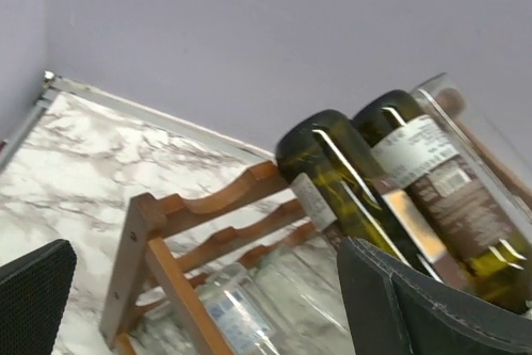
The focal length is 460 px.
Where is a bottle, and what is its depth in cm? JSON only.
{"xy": [416, 154], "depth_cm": 40.2}
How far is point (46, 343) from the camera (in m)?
0.126
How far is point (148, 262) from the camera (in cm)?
33.9
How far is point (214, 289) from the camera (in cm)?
51.4
